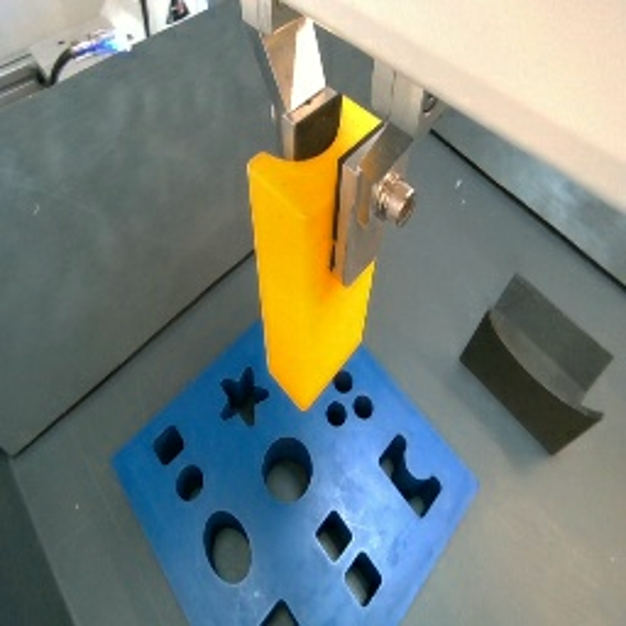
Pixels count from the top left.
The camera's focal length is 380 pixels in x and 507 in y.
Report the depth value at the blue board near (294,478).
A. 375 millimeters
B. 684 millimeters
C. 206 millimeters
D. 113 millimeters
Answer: A
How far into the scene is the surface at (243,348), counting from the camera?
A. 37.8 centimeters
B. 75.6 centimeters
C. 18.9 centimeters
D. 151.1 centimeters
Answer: A
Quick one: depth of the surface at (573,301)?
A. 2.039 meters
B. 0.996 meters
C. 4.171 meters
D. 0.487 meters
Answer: D
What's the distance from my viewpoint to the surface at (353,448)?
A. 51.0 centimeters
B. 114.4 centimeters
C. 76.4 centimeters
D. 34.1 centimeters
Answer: D
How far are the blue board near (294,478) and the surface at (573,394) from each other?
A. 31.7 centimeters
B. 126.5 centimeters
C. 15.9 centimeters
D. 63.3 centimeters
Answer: A
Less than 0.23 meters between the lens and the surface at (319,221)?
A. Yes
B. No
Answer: A
